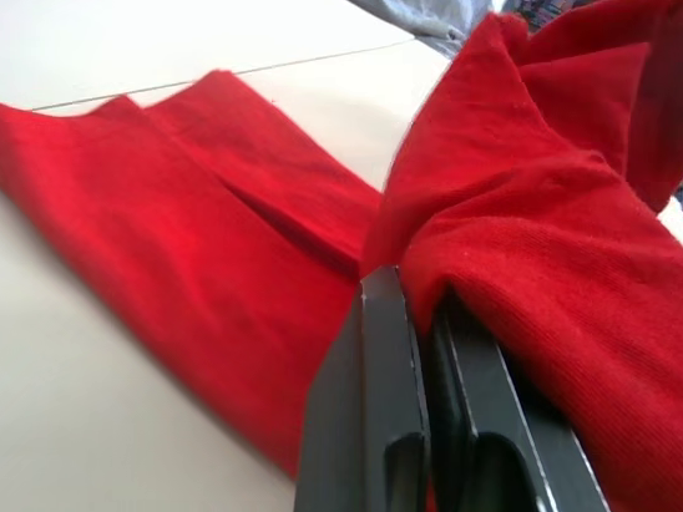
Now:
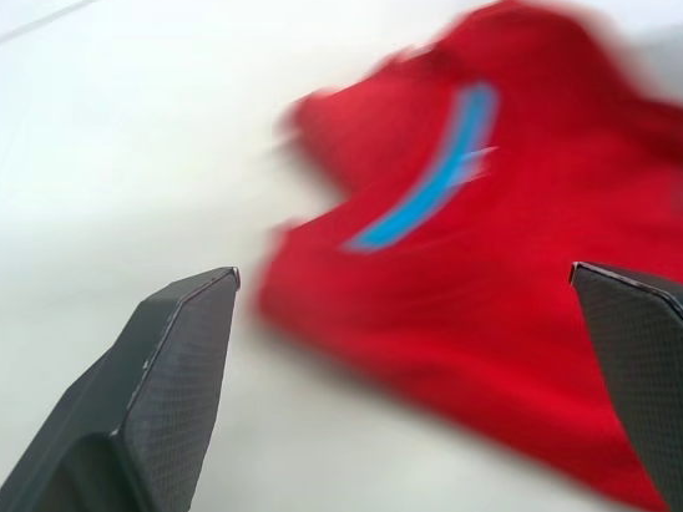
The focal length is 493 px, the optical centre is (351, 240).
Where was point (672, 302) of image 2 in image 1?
on the gripper
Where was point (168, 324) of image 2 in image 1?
on the gripper
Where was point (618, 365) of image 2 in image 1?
on the gripper
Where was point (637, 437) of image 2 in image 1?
on the gripper
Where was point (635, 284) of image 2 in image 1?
on the gripper
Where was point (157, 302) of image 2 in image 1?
on the gripper
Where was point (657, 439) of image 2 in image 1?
on the gripper
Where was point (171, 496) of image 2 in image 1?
on the gripper
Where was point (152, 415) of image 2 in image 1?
on the gripper
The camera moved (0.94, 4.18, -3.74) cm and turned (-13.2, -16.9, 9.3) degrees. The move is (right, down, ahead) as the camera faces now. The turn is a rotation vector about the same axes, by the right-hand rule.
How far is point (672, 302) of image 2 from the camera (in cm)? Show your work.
Same point in image 1: it moves with the camera, so can't triangulate
Depth ≈ 7.1 cm
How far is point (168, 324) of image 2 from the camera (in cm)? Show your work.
Same point in image 1: it moves with the camera, so can't triangulate
Depth ≈ 6.8 cm
